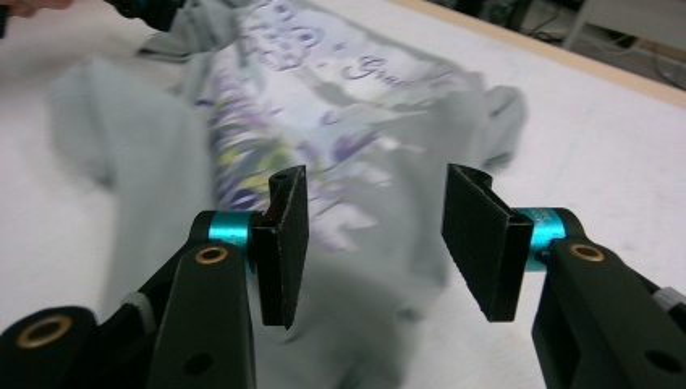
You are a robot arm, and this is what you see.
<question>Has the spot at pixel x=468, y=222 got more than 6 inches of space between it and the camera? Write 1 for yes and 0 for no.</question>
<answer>0</answer>
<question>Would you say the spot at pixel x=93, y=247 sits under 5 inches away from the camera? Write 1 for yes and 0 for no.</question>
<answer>0</answer>
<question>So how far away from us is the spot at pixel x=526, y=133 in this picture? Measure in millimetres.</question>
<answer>around 276 millimetres</answer>
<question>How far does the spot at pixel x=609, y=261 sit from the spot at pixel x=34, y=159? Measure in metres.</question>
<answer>around 0.299 metres</answer>
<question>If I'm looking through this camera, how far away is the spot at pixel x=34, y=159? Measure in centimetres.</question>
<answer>around 22.6 centimetres</answer>
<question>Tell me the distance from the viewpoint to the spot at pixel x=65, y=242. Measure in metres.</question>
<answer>around 0.188 metres</answer>
